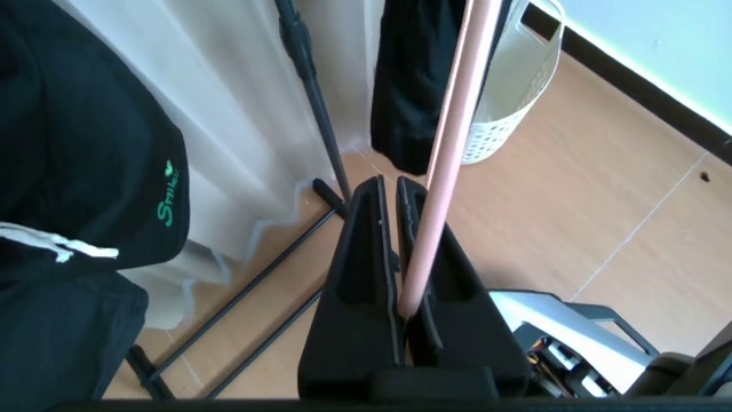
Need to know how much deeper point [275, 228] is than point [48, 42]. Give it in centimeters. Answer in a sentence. Along the optical axis, point [275, 228] is offset behind point [48, 42] by 86.4 centimeters.
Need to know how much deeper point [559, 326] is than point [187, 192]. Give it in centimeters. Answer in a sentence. Along the optical axis, point [559, 326] is offset behind point [187, 192] by 22.7 centimeters.
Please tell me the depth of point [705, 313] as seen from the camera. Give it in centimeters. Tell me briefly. Point [705, 313] has a depth from the camera of 105.7 centimeters.
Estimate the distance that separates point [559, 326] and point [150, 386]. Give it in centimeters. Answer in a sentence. A string stretched from point [559, 326] to point [150, 386] would measure 112.6 centimeters.
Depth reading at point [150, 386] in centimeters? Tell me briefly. The range from the camera to point [150, 386] is 110.1 centimeters.
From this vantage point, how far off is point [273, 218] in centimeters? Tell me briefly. The photo places point [273, 218] at a depth of 121.5 centimeters.
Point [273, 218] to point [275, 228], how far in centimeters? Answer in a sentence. The actual distance between point [273, 218] and point [275, 228] is close to 5.7 centimeters.
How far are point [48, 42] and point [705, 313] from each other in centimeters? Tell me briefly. Going straight from point [48, 42] to point [705, 313] covers 153.4 centimeters.
